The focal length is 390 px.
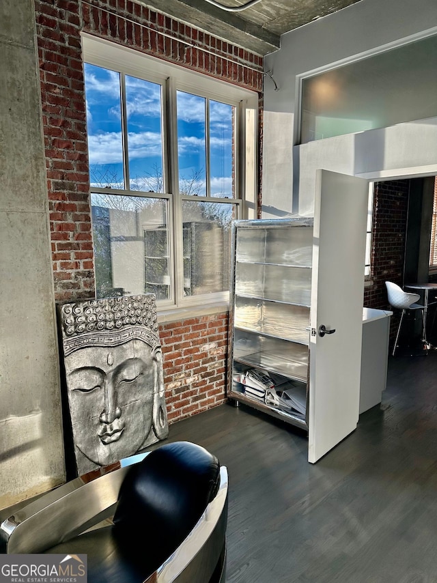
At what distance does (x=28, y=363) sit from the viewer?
2.59 m

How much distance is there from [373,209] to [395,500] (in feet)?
13.4

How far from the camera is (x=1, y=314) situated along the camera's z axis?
8.07ft

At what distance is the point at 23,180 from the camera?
2486 mm

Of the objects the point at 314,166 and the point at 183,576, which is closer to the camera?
the point at 183,576

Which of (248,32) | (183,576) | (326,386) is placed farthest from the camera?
(248,32)

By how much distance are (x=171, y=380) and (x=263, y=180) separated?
2.24m

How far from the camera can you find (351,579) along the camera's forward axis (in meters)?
1.97

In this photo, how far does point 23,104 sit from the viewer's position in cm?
244

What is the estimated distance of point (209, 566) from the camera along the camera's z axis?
1.38 metres

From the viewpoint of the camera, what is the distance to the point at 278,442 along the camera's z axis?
3293 mm

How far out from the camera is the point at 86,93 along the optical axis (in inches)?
118

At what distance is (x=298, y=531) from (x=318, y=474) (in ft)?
1.97

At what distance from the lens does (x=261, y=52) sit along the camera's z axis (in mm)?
3898

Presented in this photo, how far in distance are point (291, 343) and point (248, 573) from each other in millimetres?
2104

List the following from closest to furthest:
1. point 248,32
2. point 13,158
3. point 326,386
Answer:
point 13,158, point 326,386, point 248,32

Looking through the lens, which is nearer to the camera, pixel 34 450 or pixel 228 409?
pixel 34 450

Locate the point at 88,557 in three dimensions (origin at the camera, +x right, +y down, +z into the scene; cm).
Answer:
(-53, 108, 160)

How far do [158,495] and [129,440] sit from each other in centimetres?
150

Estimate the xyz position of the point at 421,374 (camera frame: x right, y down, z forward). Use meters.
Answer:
(2.48, 1.01, 4.78)

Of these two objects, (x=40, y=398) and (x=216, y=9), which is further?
(x=216, y=9)

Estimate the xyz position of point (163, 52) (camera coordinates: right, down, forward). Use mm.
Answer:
(-443, -1930, 3162)

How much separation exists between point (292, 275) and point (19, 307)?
2.26 metres
